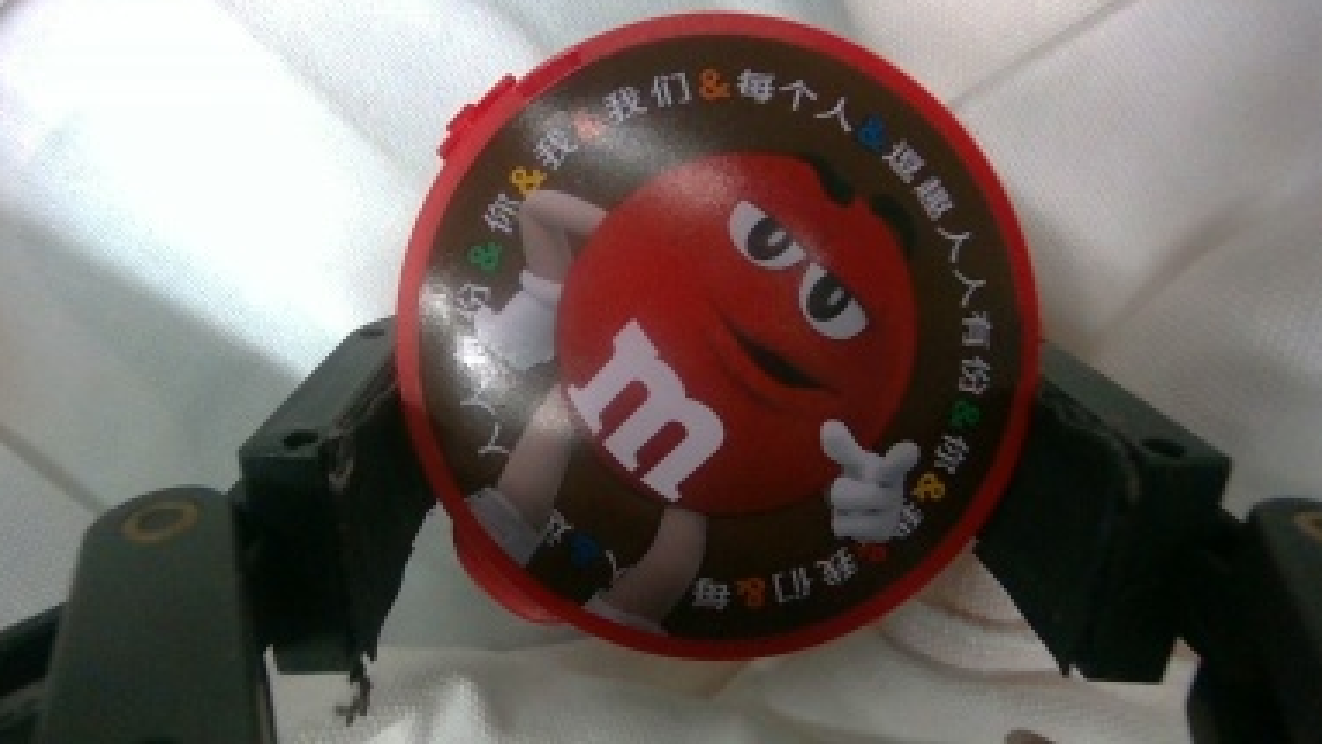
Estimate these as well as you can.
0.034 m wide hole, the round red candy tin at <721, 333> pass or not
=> no
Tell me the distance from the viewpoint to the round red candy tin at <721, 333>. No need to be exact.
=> 8 cm
